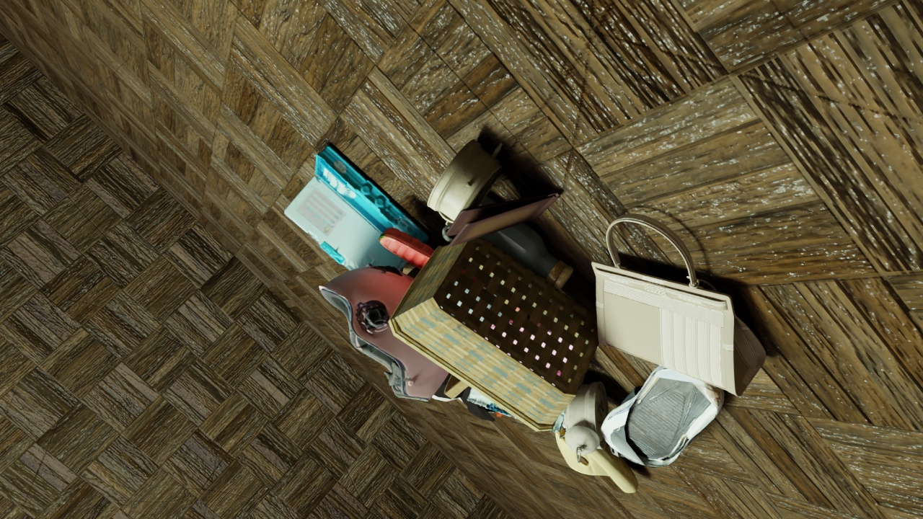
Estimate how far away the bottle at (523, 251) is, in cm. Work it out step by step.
Opposite edges: (485, 235), (562, 287)
True span ≈ 11.8 cm
Span in the image = √((562 - 485)² + (287 - 235)²) = 93 px
Focal length ≈ 660 px
Depth = focal length · true span / span in the image = 660 · 11.8 / 93 = 83.7 cm
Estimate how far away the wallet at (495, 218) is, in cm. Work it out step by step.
Opposite edges: (444, 232), (560, 193)
True span ≈ 13.8 cm
Span in the image = √((560 - 444)² + (232 - 193)²) = 122 px
Depth = focal length · true span / span in the image = 660 · 13.8 / 122 = 74.7 cm
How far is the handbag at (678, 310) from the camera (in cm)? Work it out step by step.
Opposite edges: (594, 274), (762, 346)
True span ≈ 19.2 cm
Span in the image = √((762 - 594)² + (346 - 274)²) = 183 px
Depth = focal length · true span / span in the image = 660 · 19.2 / 183 = 69.2 cm
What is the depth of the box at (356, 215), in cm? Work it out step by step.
Opposite edges: (309, 181), (404, 267)
True span ≈ 21.9 cm
Span in the image = √((404 - 309)² + (267 - 181)²) = 128 px
Depth = focal length · true span / span in the image = 660 · 21.9 / 128 = 112.9 cm
